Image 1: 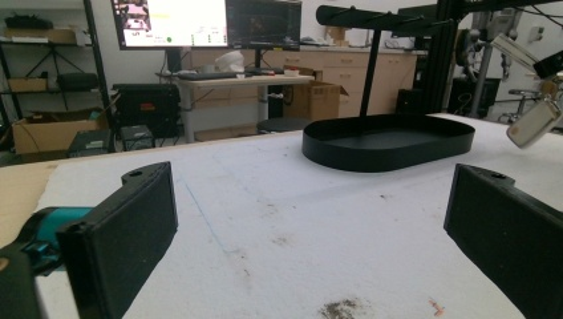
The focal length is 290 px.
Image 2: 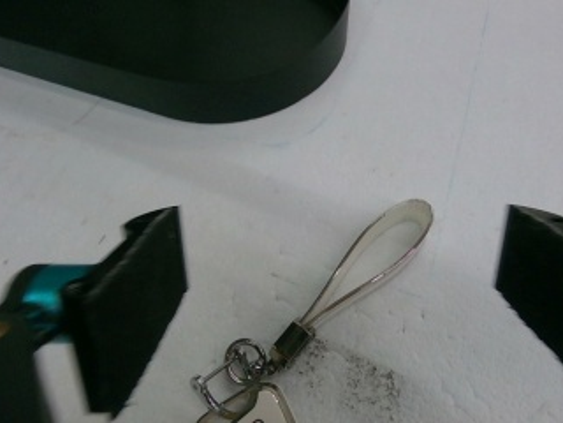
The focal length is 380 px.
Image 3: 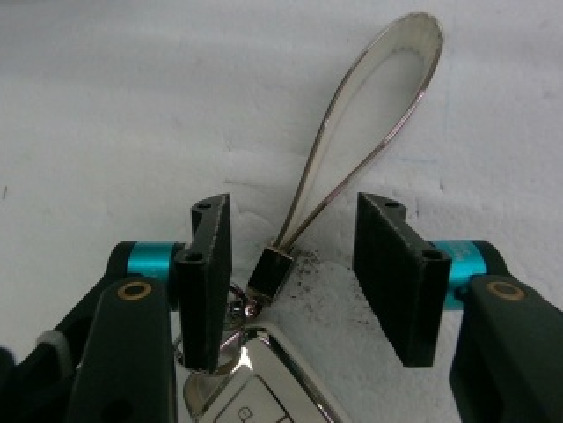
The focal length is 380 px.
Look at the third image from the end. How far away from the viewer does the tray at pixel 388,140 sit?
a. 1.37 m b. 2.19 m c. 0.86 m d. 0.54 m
d
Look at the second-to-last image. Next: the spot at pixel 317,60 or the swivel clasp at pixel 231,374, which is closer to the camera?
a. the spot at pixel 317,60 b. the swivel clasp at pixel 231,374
b
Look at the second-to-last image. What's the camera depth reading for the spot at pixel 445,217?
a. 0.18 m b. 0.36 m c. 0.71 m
a
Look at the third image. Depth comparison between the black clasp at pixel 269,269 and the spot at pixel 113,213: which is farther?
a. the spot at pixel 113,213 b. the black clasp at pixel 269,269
a
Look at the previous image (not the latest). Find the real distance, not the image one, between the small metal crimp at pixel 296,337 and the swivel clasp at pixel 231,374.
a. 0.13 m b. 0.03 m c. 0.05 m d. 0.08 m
b
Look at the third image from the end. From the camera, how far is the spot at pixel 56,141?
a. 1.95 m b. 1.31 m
a
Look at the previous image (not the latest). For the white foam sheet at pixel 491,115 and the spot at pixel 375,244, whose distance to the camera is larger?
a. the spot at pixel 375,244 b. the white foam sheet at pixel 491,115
b
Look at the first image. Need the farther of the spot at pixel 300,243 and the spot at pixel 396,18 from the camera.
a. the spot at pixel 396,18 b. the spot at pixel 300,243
a
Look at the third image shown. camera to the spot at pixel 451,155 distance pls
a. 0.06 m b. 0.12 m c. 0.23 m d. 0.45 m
b
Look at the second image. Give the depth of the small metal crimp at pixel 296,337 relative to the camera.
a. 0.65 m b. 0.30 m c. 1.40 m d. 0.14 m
d
